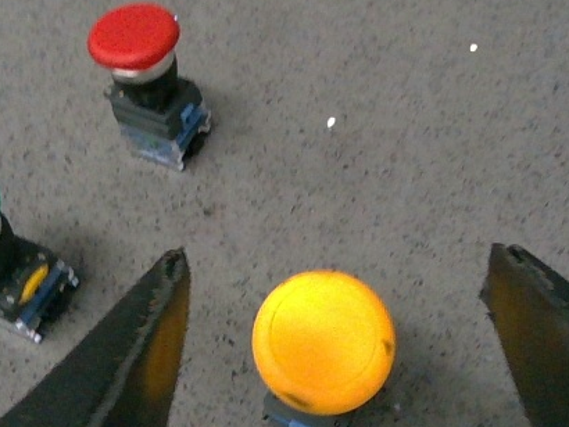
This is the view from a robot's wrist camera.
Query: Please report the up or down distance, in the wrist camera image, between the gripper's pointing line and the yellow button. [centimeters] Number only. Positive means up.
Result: -5.0
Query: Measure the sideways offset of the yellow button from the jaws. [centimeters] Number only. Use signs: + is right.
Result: 0.5
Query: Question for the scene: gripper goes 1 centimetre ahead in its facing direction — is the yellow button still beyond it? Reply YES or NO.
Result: YES.
